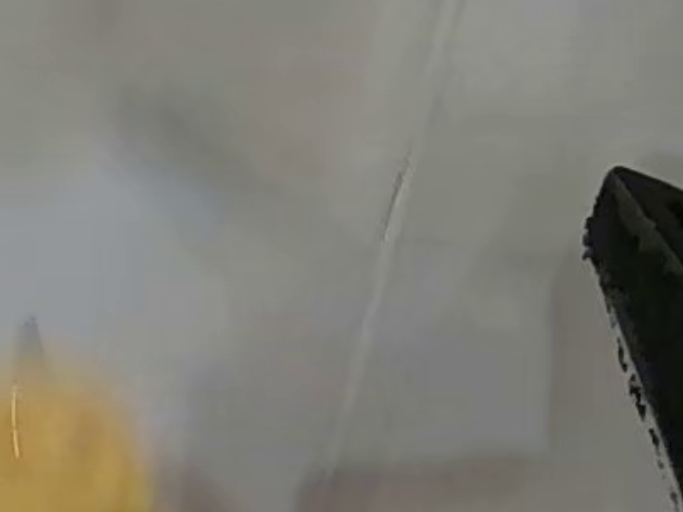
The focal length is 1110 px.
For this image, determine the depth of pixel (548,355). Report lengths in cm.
The camera is 20.1 cm from pixel (548,355).
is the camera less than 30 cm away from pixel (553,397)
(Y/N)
Y
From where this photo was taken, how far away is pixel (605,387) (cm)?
About 20.0 cm from the camera.
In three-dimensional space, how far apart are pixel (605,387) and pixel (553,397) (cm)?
roughly 0.9 cm
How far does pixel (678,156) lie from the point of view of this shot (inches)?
6.9 in from the camera.
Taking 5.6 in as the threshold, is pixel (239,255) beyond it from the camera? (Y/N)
Y
